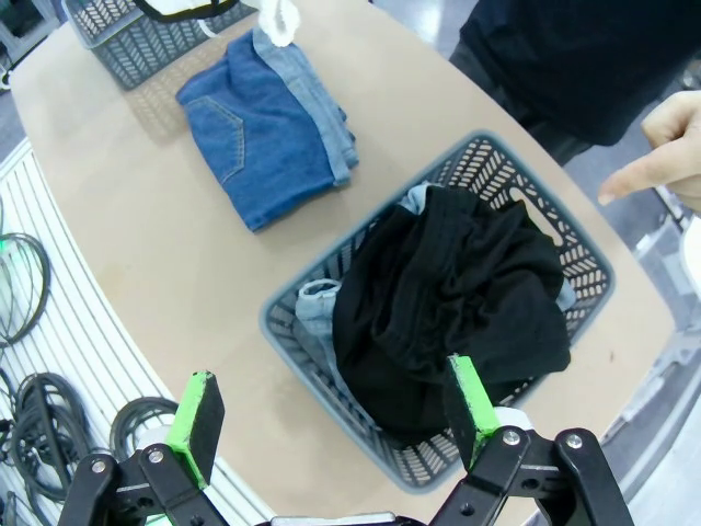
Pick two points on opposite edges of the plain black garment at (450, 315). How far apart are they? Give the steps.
Physical size ≈ 19.6 cm
Edges: (395, 206), (490, 395)
Apparent size = √((490 - 395)² + (395 - 206)²) = 212 px
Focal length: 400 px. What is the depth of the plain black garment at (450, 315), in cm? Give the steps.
Depth = focal length × physical size / apparent size = 400 × 19.6 / 212 = 37.0 cm
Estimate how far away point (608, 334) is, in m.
0.468
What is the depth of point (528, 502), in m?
0.419
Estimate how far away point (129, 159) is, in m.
0.495
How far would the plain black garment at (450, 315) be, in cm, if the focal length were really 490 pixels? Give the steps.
Depth = focal length × physical size / apparent size = 490 × 19.6 / 212 = 45.3 cm
